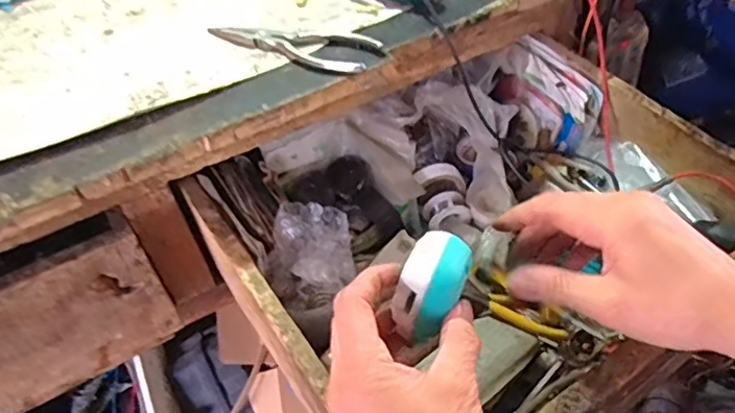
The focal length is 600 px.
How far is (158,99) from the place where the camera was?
0.441 metres

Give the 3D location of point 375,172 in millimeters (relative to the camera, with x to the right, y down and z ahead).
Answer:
(7, -31, 548)

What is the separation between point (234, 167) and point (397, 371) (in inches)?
12.08

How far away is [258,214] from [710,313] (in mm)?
353

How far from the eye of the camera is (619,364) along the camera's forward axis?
0.375 m

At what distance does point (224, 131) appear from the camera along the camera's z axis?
423 millimetres

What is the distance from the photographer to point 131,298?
19.49 inches

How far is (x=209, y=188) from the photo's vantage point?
21.31 inches

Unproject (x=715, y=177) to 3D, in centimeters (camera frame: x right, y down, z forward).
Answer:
(29.4, -2.4, 50.3)

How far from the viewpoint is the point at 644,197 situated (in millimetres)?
351

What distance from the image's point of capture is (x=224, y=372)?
816mm

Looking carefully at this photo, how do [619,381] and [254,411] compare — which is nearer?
[619,381]

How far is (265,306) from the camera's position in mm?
426

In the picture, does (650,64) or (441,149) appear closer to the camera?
(441,149)

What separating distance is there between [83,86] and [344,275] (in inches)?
10.14

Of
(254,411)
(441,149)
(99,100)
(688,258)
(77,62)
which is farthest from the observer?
(254,411)

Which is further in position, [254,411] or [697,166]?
[254,411]

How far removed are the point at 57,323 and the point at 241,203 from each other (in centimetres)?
17.4

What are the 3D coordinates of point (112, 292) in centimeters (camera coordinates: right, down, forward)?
(-20.6, 6.9, 48.0)

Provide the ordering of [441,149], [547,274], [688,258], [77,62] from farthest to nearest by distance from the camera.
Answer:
[441,149]
[77,62]
[547,274]
[688,258]

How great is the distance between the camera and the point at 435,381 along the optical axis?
0.998 ft

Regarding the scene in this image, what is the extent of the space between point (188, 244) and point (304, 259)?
0.135m

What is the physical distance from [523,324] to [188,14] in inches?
15.77
